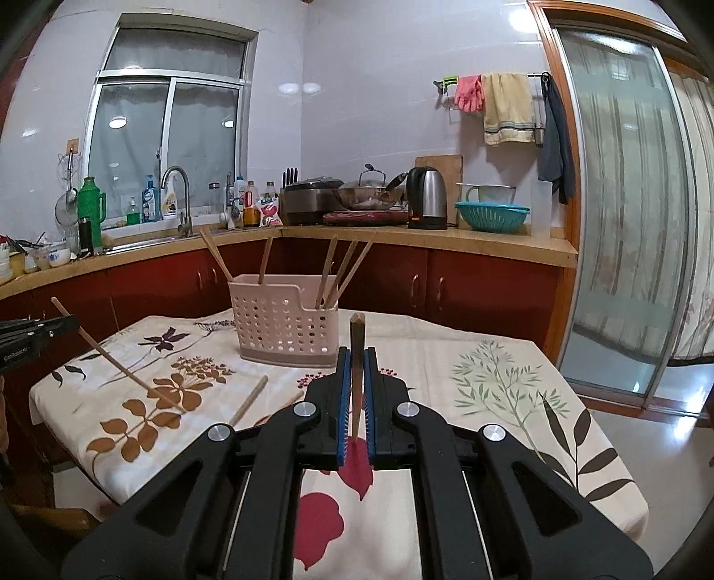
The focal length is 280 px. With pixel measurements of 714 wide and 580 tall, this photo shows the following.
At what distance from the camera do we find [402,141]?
1.316 m

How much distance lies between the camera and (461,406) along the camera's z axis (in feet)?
1.108

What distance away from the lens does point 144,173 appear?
118.0cm

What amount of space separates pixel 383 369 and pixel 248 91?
1949mm

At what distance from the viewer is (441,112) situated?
3.725ft

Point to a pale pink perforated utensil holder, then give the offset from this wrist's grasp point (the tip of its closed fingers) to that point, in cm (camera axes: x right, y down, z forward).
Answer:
(285, 328), offset (-11.9, 3.1, 30.5)

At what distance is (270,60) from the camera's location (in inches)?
55.84

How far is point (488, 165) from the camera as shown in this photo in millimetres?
1067

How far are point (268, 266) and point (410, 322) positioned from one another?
76.6 centimetres

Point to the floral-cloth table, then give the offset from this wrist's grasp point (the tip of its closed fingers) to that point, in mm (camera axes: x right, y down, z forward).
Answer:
(491, 402), offset (192, 129, 209)

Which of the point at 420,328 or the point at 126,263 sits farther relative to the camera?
the point at 126,263

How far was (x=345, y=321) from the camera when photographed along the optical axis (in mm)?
666

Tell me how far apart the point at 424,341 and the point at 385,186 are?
2.482 ft

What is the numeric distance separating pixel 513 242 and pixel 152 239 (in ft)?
5.264

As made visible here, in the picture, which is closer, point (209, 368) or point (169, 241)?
point (209, 368)

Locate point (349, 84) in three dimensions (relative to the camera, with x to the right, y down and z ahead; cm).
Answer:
(-5.5, -131.3, 143.1)

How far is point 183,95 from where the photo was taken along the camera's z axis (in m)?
1.215

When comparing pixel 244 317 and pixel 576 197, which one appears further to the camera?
pixel 576 197

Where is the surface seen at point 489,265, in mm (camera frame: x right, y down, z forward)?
(344, -56, 660)
